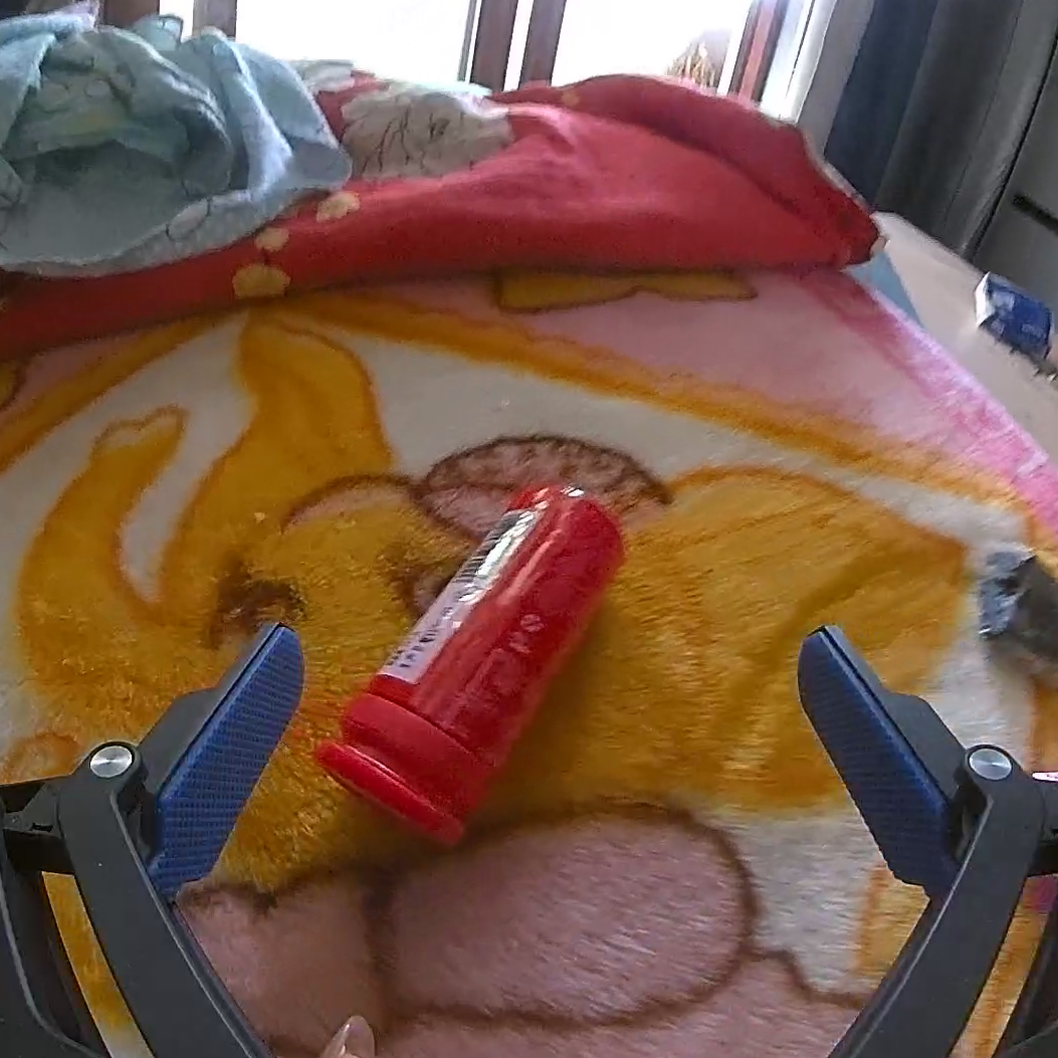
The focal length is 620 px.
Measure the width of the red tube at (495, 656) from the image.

around 0.032 m

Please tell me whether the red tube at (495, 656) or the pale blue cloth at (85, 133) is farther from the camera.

the pale blue cloth

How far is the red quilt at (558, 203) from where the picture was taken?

around 0.299 m

